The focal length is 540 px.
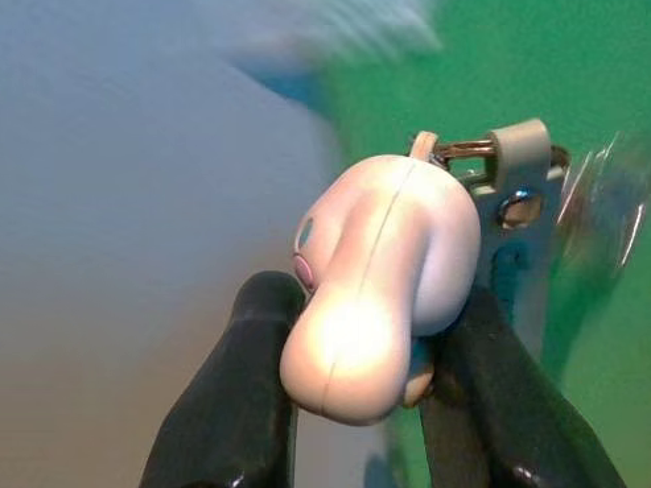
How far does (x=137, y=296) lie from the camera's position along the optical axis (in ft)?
0.56

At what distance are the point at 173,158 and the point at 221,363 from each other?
0.10 metres

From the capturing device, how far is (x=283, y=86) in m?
0.16

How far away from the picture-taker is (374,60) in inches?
6.47

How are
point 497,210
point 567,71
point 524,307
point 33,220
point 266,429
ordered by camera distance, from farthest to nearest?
1. point 567,71
2. point 33,220
3. point 524,307
4. point 497,210
5. point 266,429

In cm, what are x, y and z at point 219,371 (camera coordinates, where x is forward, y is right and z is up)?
(7.0, -1.4, -1.7)

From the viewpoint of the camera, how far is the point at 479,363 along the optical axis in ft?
0.24

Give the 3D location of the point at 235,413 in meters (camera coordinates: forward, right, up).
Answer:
(0.064, -0.011, -0.020)

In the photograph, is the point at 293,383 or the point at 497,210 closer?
the point at 293,383

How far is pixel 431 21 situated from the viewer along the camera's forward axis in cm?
16.6

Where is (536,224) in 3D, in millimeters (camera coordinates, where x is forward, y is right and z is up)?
(102, 39, 4)

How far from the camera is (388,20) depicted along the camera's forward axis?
161 millimetres

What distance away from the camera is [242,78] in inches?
6.12

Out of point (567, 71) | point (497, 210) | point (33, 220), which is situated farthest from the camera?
point (567, 71)

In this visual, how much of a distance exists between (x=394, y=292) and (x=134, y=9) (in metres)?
0.11

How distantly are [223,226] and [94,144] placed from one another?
1.80 inches

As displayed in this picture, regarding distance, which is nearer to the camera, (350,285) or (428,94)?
(350,285)

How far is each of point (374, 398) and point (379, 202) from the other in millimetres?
27

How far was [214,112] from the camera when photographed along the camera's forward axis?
6.21 inches

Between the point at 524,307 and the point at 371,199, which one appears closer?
the point at 371,199

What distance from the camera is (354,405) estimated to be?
0.221 ft

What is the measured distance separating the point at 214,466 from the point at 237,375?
0.041 feet
